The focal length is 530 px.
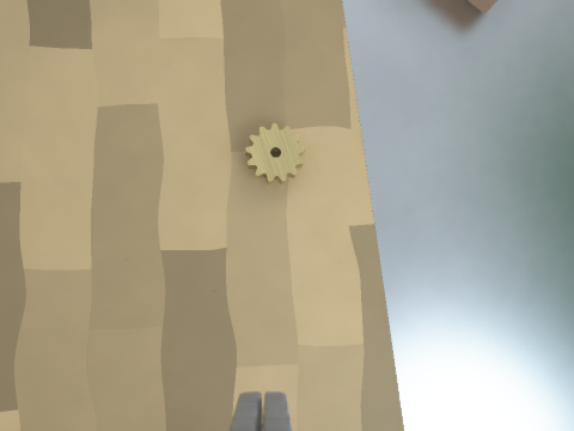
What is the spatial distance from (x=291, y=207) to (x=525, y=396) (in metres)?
0.172

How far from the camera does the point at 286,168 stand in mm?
293

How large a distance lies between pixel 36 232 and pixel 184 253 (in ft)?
0.257

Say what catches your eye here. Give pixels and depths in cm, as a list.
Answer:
- gear (278,145): 29.4 cm

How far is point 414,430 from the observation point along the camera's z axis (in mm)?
291

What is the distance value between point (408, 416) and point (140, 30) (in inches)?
10.38

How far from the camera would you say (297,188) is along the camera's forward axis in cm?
30.2

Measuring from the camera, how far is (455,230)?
30.8 cm

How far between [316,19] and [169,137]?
0.368 ft

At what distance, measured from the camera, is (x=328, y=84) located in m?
0.312

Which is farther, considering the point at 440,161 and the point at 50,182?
the point at 440,161

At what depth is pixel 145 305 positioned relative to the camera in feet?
0.935

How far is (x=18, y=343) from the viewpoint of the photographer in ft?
0.906

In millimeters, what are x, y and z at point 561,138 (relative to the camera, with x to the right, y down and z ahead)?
(169, -47, 323)

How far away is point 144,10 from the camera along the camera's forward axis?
12.03 inches

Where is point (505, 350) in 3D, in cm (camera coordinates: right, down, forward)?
(12.5, 7.7, 30.2)
